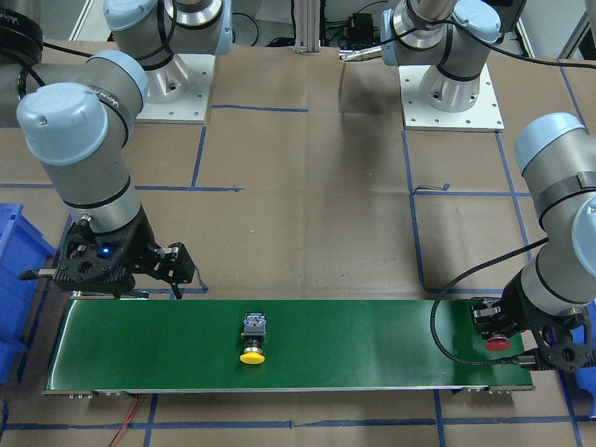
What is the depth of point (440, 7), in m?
0.78
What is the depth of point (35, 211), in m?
0.91
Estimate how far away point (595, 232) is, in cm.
38.6
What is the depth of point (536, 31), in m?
2.59
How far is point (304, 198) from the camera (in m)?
0.96
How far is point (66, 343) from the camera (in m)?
0.72
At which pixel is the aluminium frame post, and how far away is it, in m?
(307, 13), 1.089 m
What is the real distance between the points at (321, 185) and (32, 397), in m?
0.66
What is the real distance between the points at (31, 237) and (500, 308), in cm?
81.4
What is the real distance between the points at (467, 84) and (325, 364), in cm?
73.5
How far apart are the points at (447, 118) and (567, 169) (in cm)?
68.2
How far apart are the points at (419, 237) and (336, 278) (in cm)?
20.7
